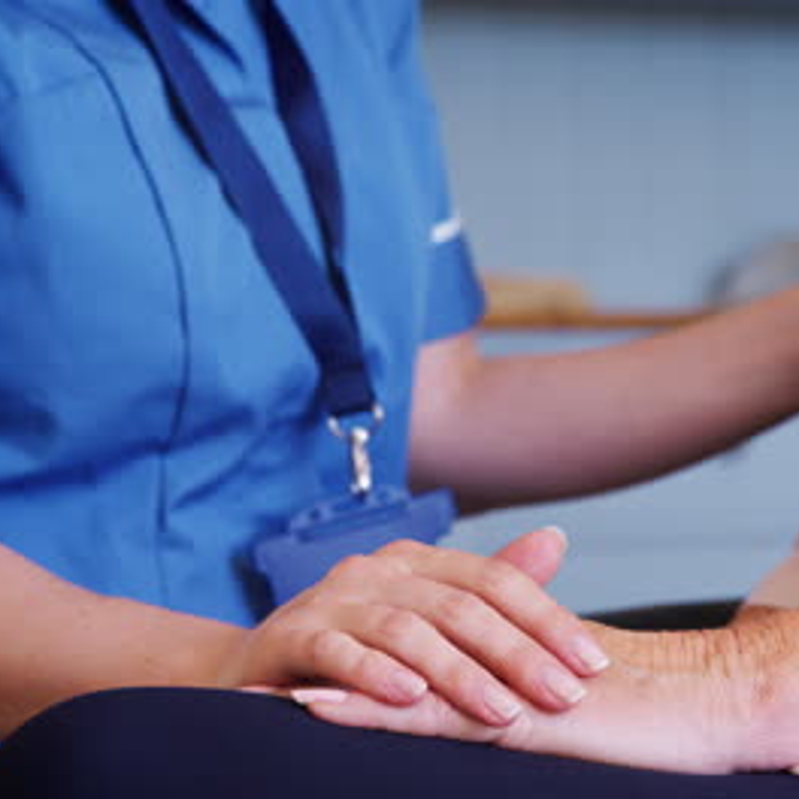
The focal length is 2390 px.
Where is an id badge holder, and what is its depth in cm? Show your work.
Location: (349, 525)
Edges: (261, 573), (446, 491)
Size in the image = sqrt((446 - 261)**2 + (573 - 491)**2) = 202 px
Real size ~ 9.5 cm
Distance from the camera = focal length * real size / size in the image = 2390 * 9.5 / 202 = 112.4 cm
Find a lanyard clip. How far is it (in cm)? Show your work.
Location: (358, 449)
Edges: (361, 494), (373, 407)
Size in the image = sqrt((373 - 361)**2 + (494 - 407)**2) = 88 px
Real size ~ 4.2 cm
Distance from the camera = focal length * real size / size in the image = 2390 * 4.2 / 88 = 114.1 cm
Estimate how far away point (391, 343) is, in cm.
120.7
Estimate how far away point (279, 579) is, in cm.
110.7
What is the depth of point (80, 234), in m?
1.049
